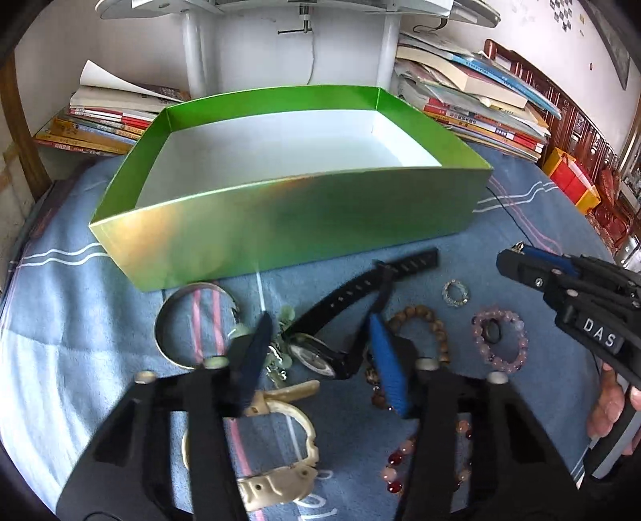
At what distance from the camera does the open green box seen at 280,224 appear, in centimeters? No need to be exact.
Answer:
Around 13 cm.
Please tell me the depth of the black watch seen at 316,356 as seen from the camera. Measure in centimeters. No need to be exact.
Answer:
About 11 cm.
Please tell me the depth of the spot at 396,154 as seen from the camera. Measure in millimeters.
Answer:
It's 269 mm away.
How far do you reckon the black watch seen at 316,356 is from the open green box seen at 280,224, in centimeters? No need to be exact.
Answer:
Approximately 7 cm.
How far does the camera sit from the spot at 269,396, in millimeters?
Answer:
Around 100 mm.
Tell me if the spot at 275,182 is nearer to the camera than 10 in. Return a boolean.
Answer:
True
